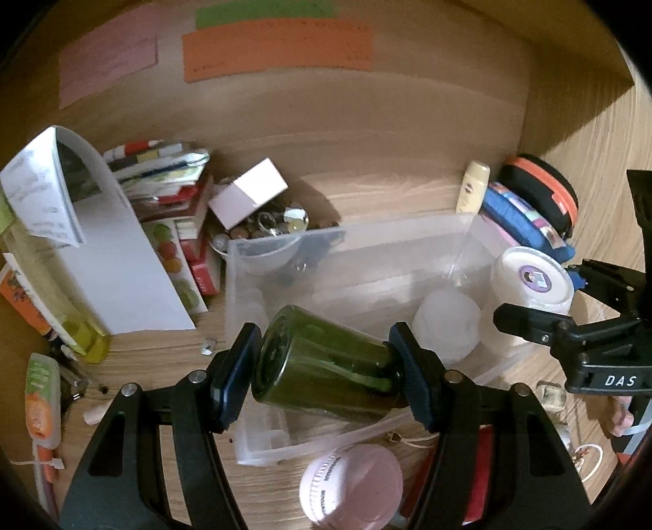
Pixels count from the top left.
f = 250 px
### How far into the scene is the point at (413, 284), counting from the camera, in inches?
~10.5 in

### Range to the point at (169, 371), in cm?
~18.3 cm

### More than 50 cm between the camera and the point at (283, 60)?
no

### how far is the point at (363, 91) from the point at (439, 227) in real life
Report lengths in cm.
~17.8 cm

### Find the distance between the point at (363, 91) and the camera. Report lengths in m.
~0.239 m

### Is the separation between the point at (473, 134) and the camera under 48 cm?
yes

